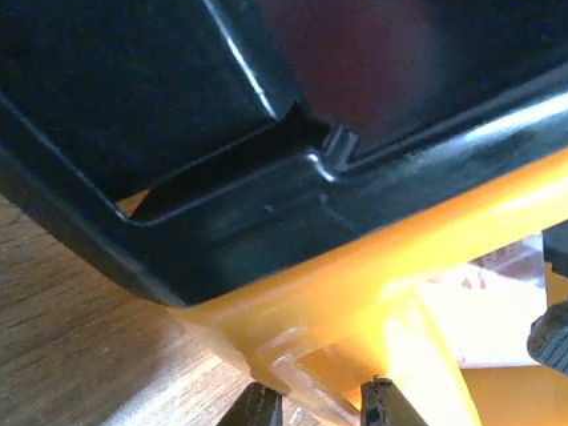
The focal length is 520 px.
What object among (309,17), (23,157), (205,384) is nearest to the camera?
(23,157)

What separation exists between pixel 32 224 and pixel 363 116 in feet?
0.175

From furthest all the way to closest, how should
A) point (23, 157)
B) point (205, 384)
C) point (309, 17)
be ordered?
point (205, 384)
point (309, 17)
point (23, 157)

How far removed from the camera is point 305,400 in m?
0.082

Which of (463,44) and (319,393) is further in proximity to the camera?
(319,393)

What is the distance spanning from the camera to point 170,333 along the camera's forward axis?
0.101 m

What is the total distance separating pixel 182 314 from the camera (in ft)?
0.202

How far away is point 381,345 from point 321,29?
4.7 centimetres

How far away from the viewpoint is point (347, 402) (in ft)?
0.284

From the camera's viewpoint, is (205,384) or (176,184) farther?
(205,384)

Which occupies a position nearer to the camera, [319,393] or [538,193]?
[538,193]

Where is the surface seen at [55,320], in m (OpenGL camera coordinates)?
(-0.035, -0.017, -0.082)

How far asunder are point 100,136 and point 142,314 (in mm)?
57

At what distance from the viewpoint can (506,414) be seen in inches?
5.13

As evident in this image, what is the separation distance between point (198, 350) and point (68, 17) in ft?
0.269

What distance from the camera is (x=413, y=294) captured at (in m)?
0.071

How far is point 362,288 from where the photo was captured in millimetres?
61

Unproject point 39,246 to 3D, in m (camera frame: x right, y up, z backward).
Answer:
(-0.036, -0.005, -0.079)

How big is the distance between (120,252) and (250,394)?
4.3cm

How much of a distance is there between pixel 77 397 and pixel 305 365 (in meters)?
0.040

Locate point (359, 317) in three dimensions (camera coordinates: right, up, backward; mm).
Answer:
(10, -14, -67)

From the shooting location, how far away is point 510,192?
0.053 meters

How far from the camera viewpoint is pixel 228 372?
117 millimetres
